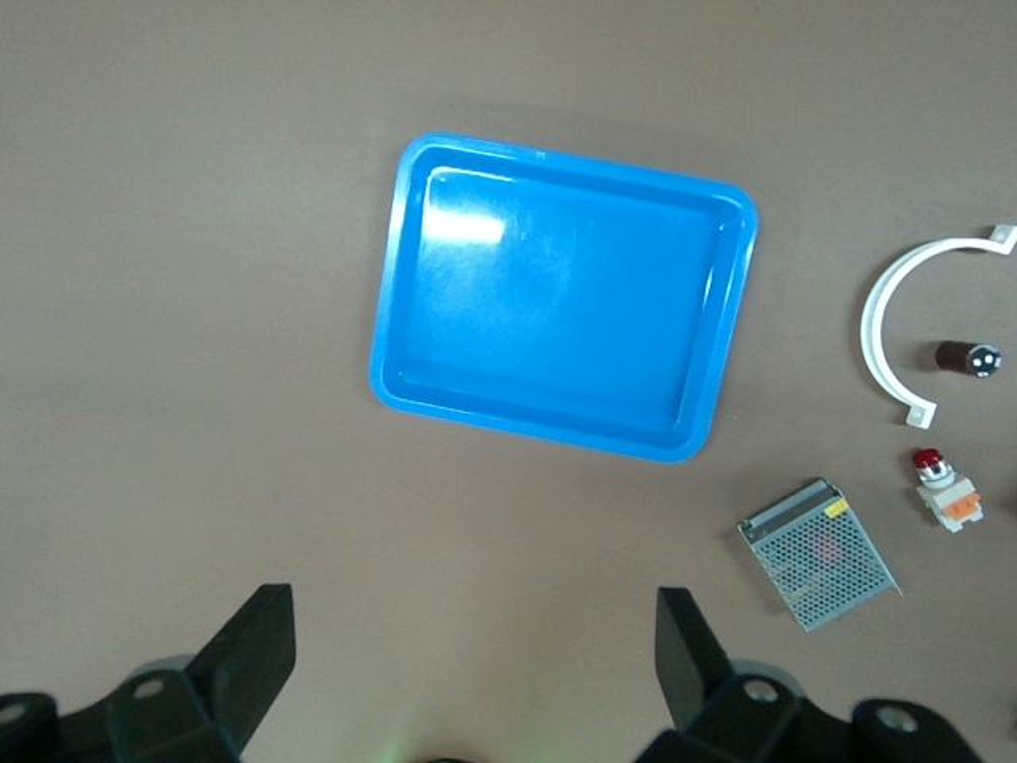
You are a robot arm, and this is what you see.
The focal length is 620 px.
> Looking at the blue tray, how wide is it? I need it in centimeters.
It's about 32.9 centimetres across.
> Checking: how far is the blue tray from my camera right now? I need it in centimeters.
Estimated at 60.6 centimetres.
